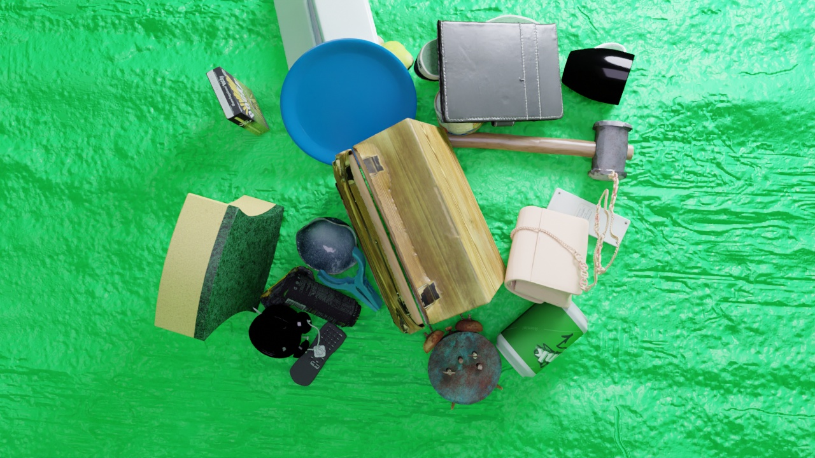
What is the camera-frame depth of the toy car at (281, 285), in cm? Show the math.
Edges: (262, 304), (309, 269)
Actual size parallel to the image plane ≈ 10.3 cm
Size in pixels = √((309 − 262)² + (304 − 269)²) = 59 px
Focal length ≈ 580 px
Depth = focal length × actual size / size in pixels = 580 × 10.3 / 59 = 101.3 cm
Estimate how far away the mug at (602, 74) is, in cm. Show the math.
Edges: (567, 59), (627, 78)
Actual size parallel to the image plane ≈ 10.6 cm
Size in pixels = √((627 − 567)² + (78 − 59)²) = 63 px
Depth = focal length × actual size / size in pixels = 580 × 10.6 / 63 = 97.6 cm
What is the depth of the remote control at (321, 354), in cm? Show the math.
Edges: (338, 327), (294, 382)
Actual size parallel to the image plane ≈ 12.3 cm
Size in pixels = √((338 − 294)² + (382 − 327)²) = 70 px
Depth = focal length × actual size / size in pixels = 580 × 12.3 / 70 = 101.9 cm
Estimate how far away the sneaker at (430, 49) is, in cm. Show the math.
Edges: (417, 76), (521, 15)
Actual size parallel to the image plane ≈ 20.3 cm
Size in pixels = √((521 − 417)² + (76 − 15)²) = 121 px
Depth = focal length × actual size / size in pixels = 580 × 20.3 / 121 = 97.3 cm
